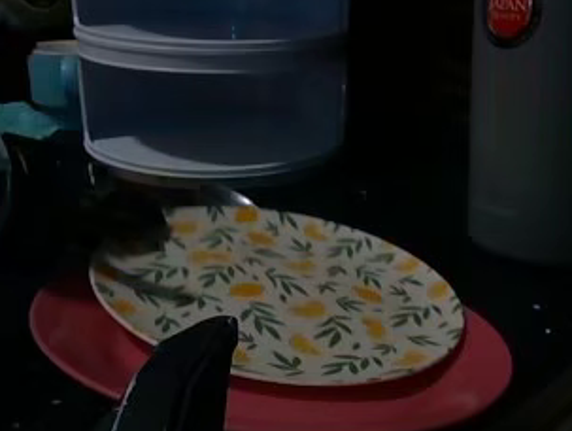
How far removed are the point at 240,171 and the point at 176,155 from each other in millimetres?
59

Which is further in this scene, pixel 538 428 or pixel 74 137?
pixel 74 137

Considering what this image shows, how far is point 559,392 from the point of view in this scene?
377 millimetres

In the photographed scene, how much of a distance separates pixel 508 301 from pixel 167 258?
19.5cm

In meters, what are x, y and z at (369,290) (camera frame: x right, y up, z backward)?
(0.045, -0.039, -0.402)

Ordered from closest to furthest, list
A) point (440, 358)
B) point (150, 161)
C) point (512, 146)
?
point (440, 358) < point (512, 146) < point (150, 161)

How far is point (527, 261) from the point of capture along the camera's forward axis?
18.56 inches

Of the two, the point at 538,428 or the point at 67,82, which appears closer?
the point at 538,428

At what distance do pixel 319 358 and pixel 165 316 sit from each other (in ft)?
0.235

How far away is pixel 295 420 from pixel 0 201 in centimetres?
16.0

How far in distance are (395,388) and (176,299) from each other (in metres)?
0.113

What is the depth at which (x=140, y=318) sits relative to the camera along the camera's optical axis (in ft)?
1.108

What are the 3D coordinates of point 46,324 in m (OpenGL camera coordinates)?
(-0.097, -0.044, -0.319)

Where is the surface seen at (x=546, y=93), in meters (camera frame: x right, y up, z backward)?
(0.151, 0.071, -0.432)

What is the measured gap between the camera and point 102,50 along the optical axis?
0.589 metres

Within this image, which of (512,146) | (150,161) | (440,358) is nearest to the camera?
(440,358)

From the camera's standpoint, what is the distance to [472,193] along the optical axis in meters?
0.501

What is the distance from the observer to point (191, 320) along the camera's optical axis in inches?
13.64

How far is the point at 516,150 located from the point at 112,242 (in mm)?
241

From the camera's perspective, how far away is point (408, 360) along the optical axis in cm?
33.5

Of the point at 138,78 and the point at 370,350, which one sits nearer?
the point at 370,350

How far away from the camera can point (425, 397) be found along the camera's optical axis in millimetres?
314

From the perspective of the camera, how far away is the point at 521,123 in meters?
0.447
